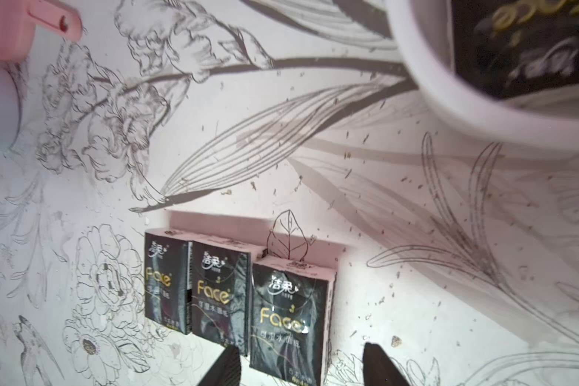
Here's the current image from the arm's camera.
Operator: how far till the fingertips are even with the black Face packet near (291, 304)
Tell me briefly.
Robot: 4.1 centimeters.
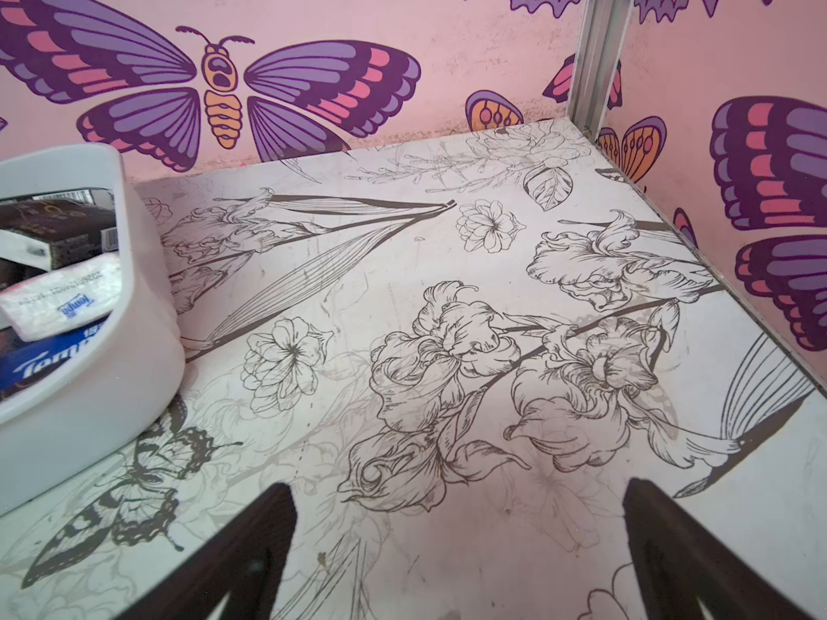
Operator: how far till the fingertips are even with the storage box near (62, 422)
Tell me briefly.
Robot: 4.9 centimeters.
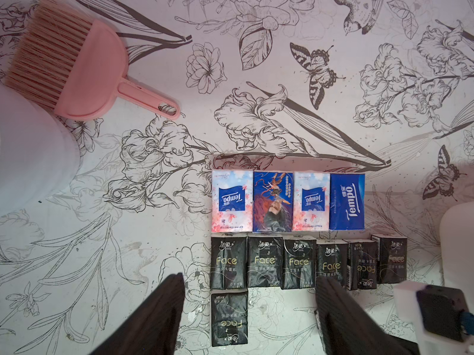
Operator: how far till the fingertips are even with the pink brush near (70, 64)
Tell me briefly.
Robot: 21.5 centimeters.
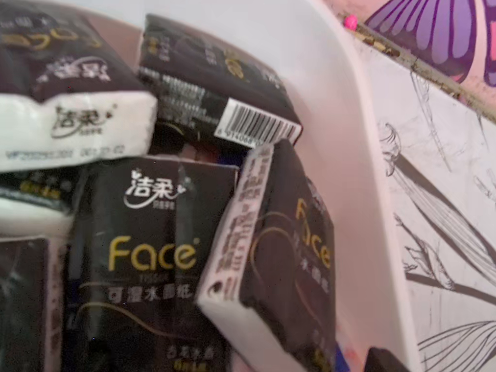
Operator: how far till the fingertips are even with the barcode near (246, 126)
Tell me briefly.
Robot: 5.3 centimeters.
